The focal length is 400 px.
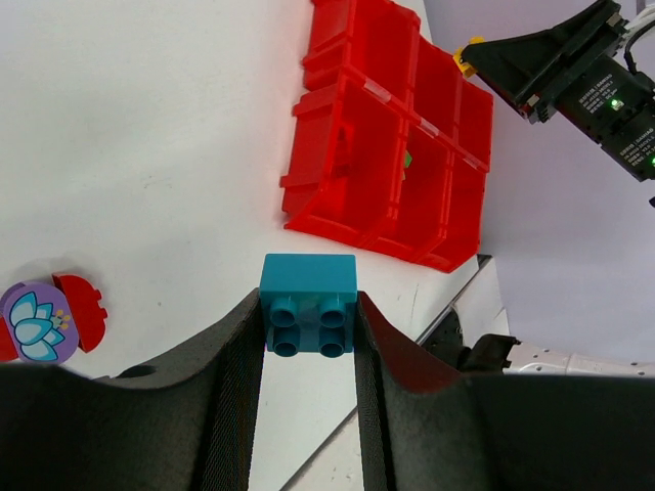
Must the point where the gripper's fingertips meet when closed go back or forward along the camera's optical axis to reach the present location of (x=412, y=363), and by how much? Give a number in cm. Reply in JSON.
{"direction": "back", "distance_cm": 6.6}

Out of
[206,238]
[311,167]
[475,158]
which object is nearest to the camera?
[206,238]

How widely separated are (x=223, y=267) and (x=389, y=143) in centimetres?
25.7

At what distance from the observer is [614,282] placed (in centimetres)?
72.1

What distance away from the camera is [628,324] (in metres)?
0.740

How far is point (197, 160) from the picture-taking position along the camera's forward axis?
1.306 feet

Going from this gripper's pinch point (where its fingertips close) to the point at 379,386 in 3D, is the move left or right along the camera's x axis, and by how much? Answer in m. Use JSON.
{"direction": "right", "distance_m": 0.017}

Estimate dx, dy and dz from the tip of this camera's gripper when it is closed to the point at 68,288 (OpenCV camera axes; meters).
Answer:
(-0.187, 0.013, 0.147)

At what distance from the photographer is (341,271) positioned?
131 mm

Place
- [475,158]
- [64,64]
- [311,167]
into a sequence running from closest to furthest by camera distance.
[64,64]
[311,167]
[475,158]

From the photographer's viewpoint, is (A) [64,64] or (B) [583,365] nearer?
(A) [64,64]

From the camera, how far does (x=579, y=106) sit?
35.2 centimetres

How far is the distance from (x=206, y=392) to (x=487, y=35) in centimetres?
76.3

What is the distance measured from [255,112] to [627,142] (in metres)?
0.358

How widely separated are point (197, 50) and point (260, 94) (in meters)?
0.080

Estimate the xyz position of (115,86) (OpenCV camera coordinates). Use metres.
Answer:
(-0.183, -0.140, 0.344)

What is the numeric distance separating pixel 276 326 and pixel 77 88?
309 mm

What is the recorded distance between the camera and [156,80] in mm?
368

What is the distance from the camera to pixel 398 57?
521 millimetres

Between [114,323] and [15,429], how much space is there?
0.361m

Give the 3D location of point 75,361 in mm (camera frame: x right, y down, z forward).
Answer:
(-208, 94, 329)

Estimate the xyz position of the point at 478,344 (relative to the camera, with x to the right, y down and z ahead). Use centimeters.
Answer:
(23.9, 15.1, 62.7)

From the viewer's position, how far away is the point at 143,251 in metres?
0.365

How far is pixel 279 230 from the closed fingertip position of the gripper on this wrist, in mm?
330

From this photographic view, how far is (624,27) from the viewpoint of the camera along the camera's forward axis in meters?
0.325

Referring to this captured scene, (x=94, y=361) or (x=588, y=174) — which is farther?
(x=588, y=174)

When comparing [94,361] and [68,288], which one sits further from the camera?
[94,361]
